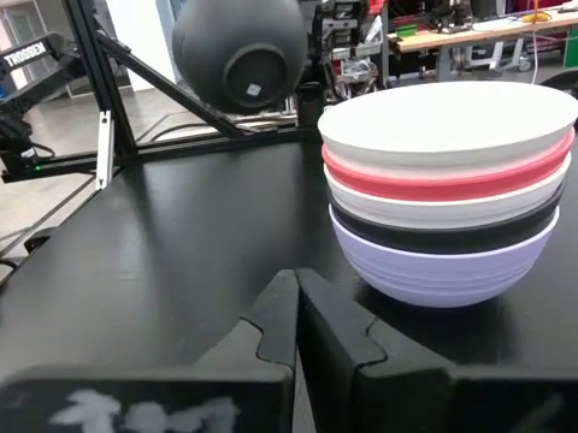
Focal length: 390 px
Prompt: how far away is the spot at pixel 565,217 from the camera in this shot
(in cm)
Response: Estimated at 35.3 cm.

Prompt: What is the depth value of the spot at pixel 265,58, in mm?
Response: Depth: 410 mm.

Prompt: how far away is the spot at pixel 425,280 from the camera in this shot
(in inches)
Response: It's about 9.2 in away.

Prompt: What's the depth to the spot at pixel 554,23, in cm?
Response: It's 187.8 cm away.

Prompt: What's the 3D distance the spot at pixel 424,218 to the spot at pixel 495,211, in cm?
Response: Just about 3.4 cm.

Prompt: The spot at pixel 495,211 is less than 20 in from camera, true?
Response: yes

